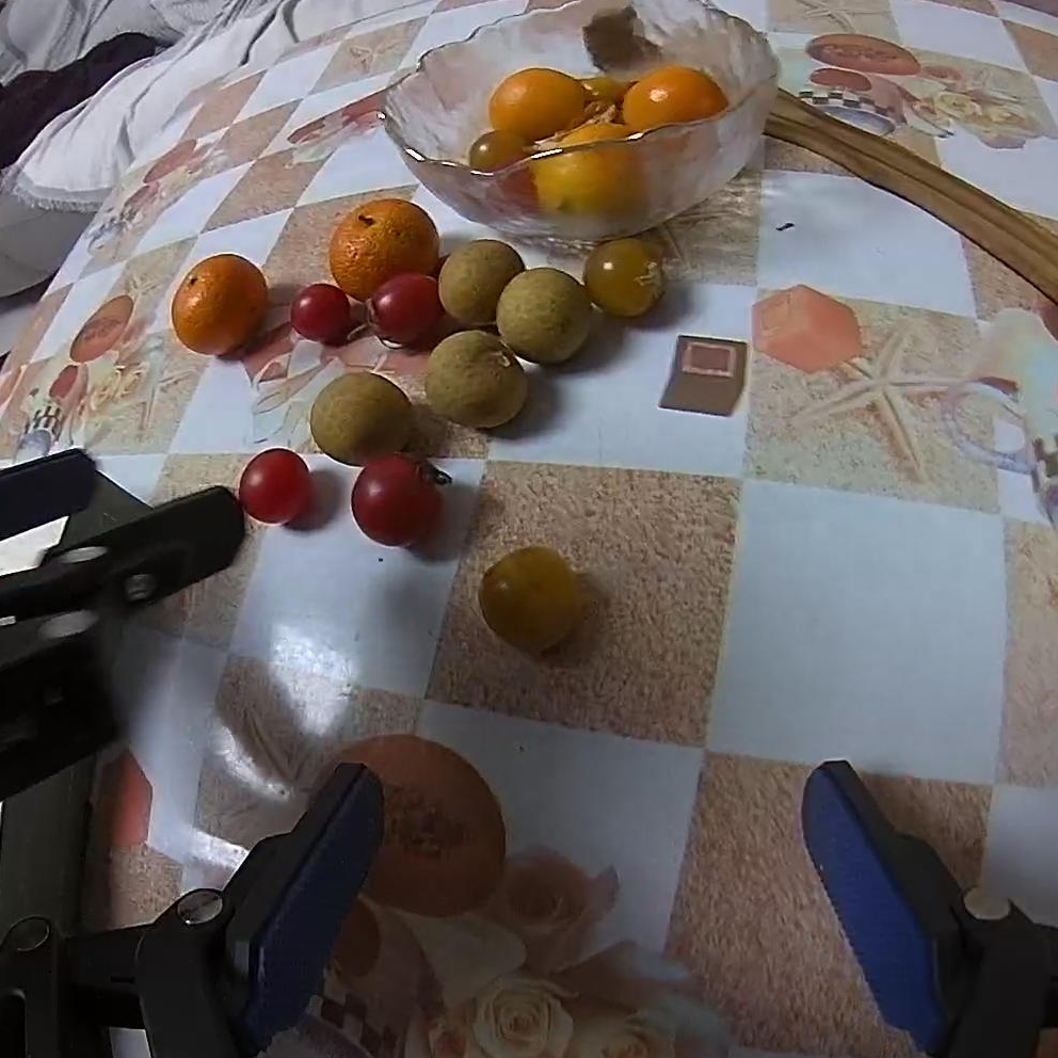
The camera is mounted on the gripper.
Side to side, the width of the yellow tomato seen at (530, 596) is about 2 cm.
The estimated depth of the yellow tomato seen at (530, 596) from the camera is 14 cm.
